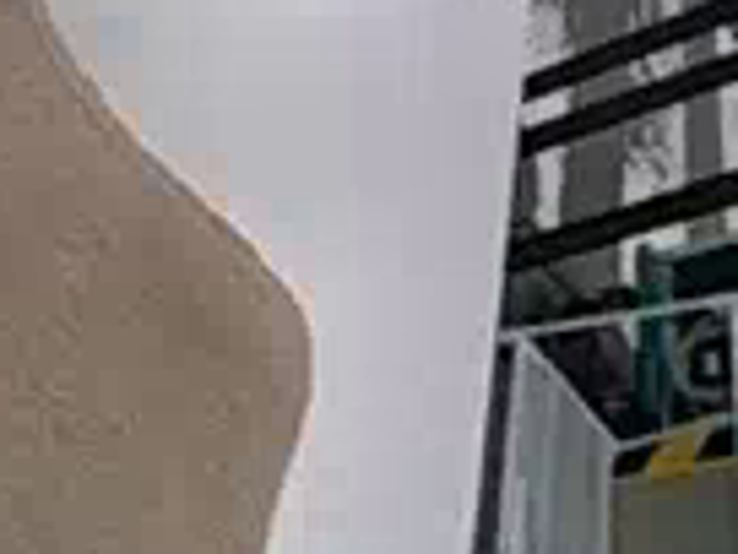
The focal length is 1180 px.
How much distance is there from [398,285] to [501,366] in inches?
71.00

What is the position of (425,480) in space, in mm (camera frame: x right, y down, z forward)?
(21, 78, 471)

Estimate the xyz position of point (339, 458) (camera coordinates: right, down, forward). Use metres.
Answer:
(-0.011, 0.063, 0.428)

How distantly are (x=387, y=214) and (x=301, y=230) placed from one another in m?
0.064

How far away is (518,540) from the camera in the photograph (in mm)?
2035

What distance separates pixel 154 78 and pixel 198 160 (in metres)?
0.032

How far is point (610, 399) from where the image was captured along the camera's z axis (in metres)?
2.586

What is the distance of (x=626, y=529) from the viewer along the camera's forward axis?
92.42 inches

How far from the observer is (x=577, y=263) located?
8.670 feet

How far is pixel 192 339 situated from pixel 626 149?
2.993 m

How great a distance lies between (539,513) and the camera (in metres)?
2.115

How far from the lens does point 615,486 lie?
7.951ft

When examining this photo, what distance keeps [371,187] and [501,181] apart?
0.126 m

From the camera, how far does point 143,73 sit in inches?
15.38

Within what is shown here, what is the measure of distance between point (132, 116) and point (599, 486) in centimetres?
208.1

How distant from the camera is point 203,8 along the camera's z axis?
43.1cm

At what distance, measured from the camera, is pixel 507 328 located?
231.0 cm

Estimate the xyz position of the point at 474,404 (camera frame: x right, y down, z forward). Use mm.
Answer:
(44, 53, 516)
